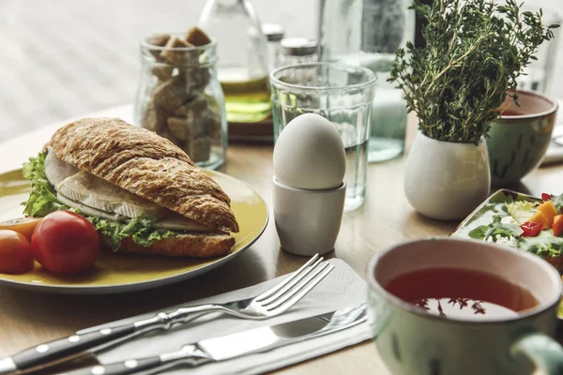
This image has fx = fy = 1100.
### Could you estimate how far the glass of water near <334, 106> is from the camera?
0.821 meters

### Which sits closer to the camera, the croissant sandwich or the glass jar near <183, 98>, in this frame?
the croissant sandwich

### Give your best guess for how wide the glass of water near <334, 106> is.
0.089 meters

### What would a ruler say the glass jar near <183, 98> is, lengthwise?
0.116 meters

### Does the croissant sandwich have a width larger than 0.12 meters? Reply YES or NO.
NO

### Along whichever side is longest, how long is the croissant sandwich?
0.142 meters

